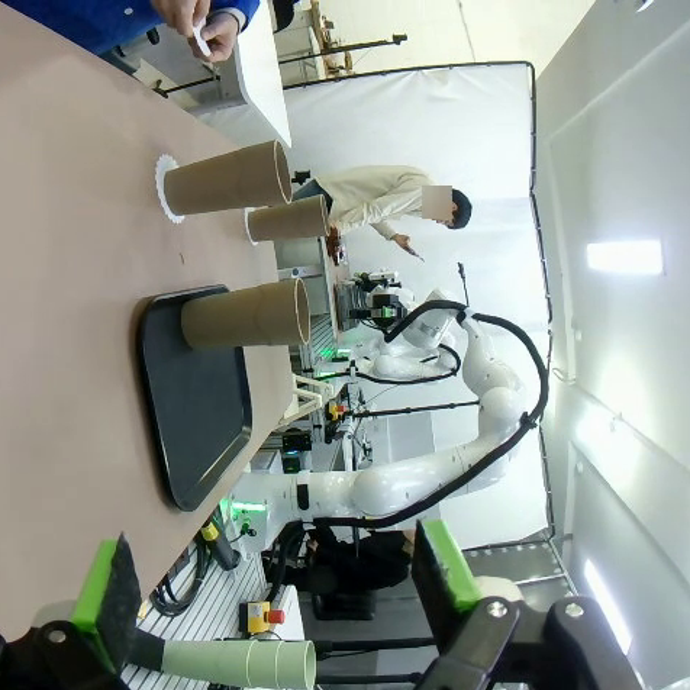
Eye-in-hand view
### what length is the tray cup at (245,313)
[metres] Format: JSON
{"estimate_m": 0.167}

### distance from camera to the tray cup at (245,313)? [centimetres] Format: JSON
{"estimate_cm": 64.5}

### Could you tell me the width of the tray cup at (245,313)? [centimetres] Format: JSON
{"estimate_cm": 7.1}

